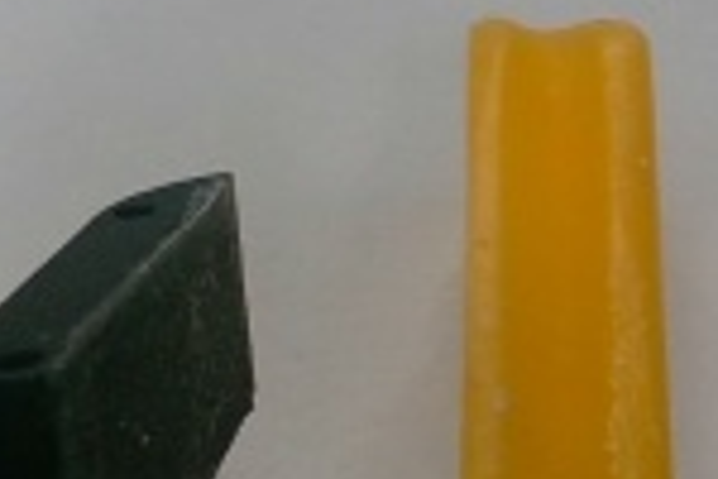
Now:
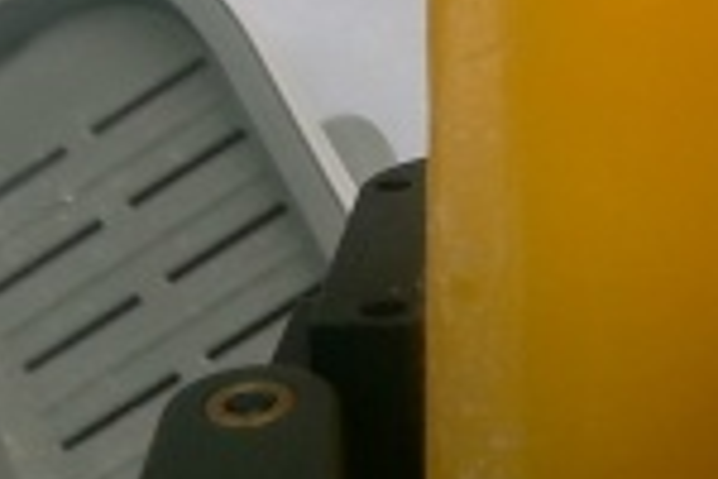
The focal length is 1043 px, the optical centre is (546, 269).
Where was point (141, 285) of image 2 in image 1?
out of view
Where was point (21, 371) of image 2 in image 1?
out of view
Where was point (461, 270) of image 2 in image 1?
moved
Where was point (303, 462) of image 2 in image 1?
on the gripper
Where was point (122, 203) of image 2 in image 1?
out of view
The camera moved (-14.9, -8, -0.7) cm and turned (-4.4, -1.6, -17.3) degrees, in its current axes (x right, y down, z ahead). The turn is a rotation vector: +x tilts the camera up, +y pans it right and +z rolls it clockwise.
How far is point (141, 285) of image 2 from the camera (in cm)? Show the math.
Match in image 1: out of view, so can't triangulate
Depth by eye ≈ 18.8 cm
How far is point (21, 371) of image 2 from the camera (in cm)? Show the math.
Match in image 1: out of view, so can't triangulate
Depth by eye ≈ 18.8 cm
